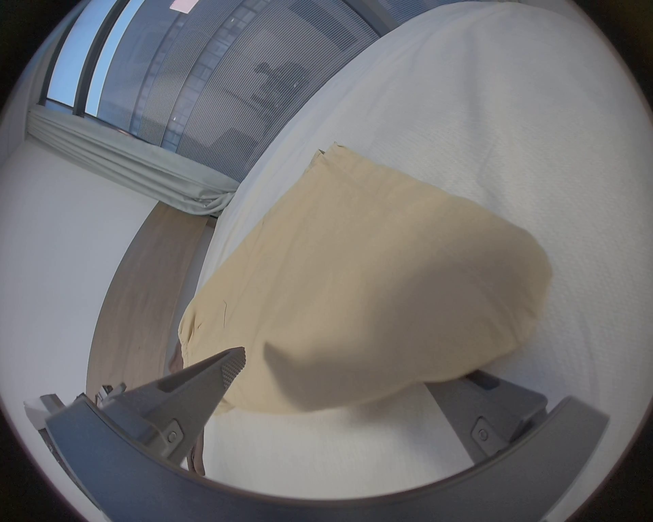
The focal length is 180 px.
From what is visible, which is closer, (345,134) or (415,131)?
(415,131)

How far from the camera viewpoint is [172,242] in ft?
2.842

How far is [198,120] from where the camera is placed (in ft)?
2.375

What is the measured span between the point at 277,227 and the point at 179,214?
1.246 metres

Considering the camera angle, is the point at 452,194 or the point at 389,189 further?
the point at 389,189

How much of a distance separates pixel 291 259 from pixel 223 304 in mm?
172

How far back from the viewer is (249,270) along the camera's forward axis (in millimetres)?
205

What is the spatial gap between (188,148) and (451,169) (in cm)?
138.4

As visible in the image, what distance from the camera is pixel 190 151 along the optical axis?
33.14 inches

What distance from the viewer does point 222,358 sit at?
72mm

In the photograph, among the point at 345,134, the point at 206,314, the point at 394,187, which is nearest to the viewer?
the point at 394,187

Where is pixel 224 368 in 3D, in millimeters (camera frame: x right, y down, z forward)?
(-49, 52, 70)

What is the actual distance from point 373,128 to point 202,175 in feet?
3.934

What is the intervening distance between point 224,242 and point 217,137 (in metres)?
0.828

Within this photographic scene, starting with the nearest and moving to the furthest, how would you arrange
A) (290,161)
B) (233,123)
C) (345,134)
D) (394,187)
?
(394,187)
(345,134)
(290,161)
(233,123)

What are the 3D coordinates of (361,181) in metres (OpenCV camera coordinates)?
(0.027, -0.061, 0.125)

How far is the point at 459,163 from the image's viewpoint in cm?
7.7

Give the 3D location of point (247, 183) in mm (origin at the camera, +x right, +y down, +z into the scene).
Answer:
(-381, -383, 773)

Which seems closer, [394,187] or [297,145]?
[394,187]

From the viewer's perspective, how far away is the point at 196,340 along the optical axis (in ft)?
0.890

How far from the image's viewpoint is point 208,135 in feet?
2.680

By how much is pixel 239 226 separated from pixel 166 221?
917mm

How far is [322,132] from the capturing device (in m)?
0.262
